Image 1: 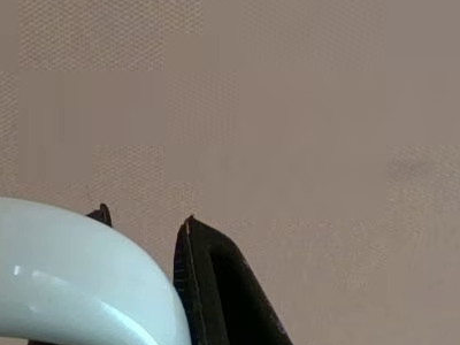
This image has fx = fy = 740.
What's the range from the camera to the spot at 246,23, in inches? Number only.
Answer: 9.9
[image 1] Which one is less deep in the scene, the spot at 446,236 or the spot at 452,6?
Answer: spot at 452,6
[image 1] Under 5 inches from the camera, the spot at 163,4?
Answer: Nope
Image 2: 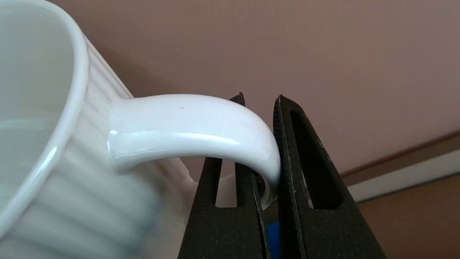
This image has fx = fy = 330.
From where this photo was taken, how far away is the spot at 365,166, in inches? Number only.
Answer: 20.0
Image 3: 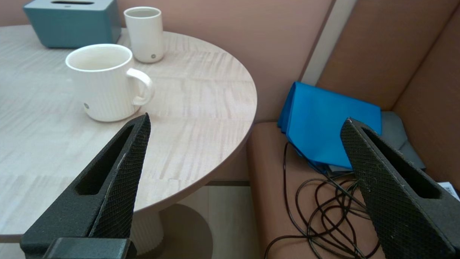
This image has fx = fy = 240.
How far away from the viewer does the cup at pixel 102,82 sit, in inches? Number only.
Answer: 13.6
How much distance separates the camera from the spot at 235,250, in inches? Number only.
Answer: 37.2
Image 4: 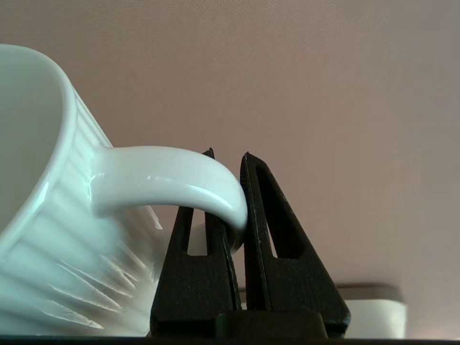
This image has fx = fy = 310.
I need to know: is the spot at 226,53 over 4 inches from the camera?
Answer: Yep
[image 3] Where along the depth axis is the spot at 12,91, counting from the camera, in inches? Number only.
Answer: 17.1
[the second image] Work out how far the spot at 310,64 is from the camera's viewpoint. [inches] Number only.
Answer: 13.5
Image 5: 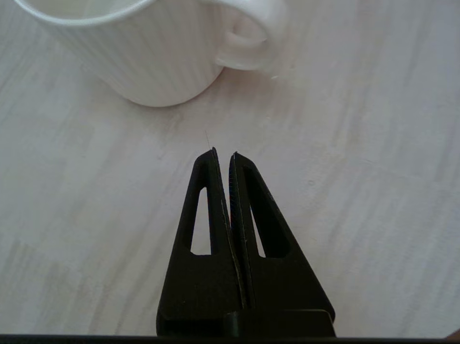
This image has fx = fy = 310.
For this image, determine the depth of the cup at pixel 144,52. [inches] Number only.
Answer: 5.2
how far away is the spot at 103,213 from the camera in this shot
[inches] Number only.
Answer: 7.7
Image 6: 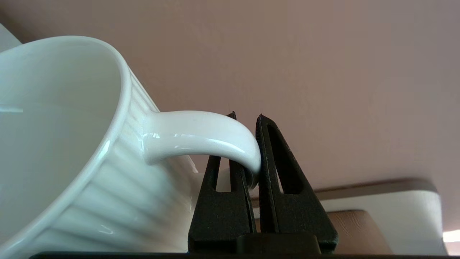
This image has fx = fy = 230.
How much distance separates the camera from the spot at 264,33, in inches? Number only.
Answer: 9.4
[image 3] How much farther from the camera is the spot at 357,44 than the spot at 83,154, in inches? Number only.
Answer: 13.8
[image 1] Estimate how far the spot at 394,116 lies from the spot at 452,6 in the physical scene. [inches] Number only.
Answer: 1.6
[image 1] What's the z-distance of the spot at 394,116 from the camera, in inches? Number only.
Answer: 10.9
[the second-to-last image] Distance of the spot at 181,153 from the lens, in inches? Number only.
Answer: 7.7
